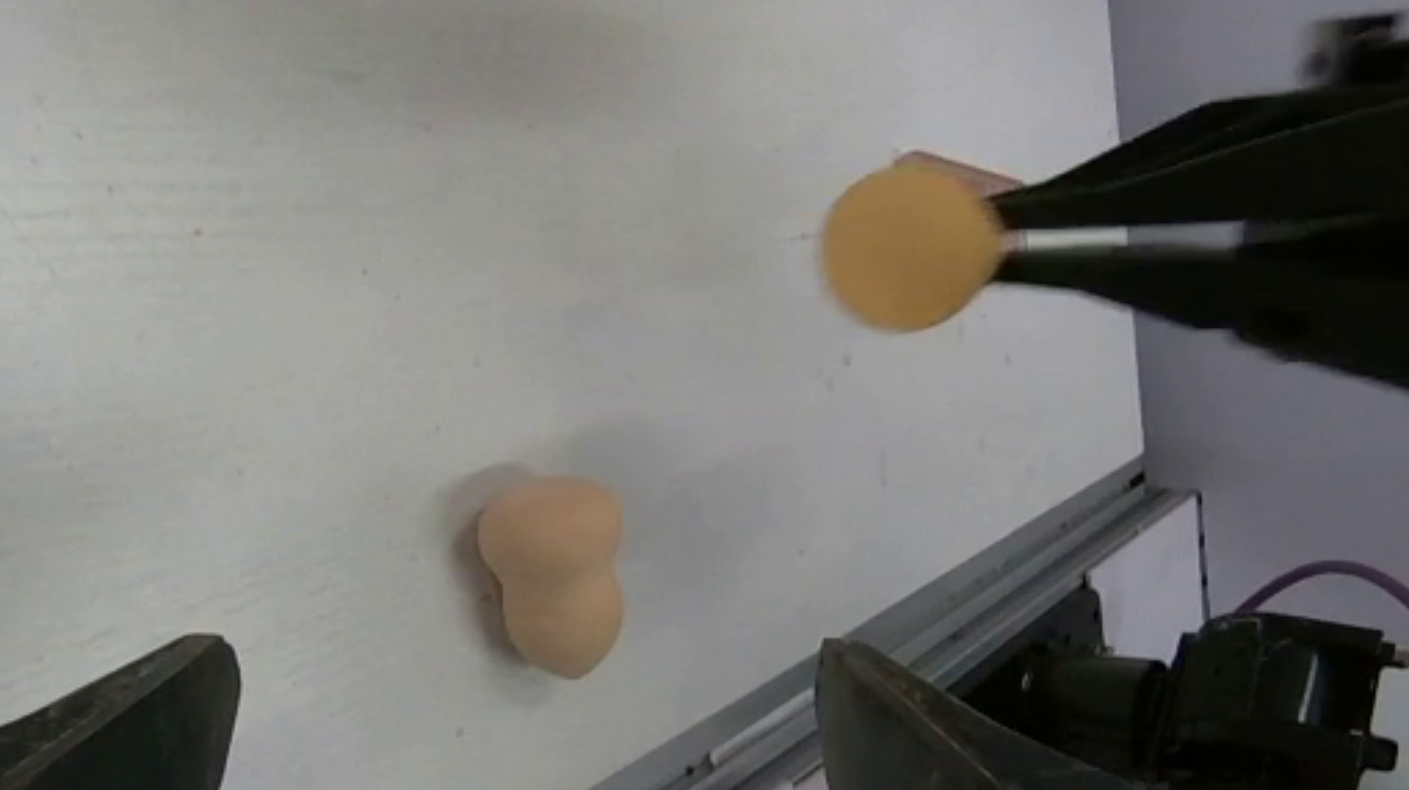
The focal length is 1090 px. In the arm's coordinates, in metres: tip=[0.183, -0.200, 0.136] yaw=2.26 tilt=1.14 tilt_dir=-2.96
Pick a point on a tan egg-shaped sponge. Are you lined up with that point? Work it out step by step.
Tan egg-shaped sponge: pixel (915, 244)
Where the gripper would land if it went straight down: (132, 626)
Offset right in the picture ≈ 0.125 m
Offset up in the picture ≈ 0.085 m
Picture right, in the arm's axes = (cos(yaw), sin(yaw)) = (cos(2.26), sin(2.26)) = (-0.636, 0.772)
Picture up, in the arm's axes = (-sin(yaw), cos(yaw)) = (-0.772, -0.636)
Move = offset right * picture right + offset up * picture up = 0.125 * (-0.636, 0.772) + 0.085 * (-0.772, -0.636) = (-0.145, 0.042) m
New position = tip + move = (0.183, -0.200) + (-0.145, 0.042) = (0.038, -0.158) m
Distance to move = sqrt((-0.145)^2 + 0.042^2) = 0.151 m
Lined up (within 0.02 m)? 0.151 >= 0.02, so no
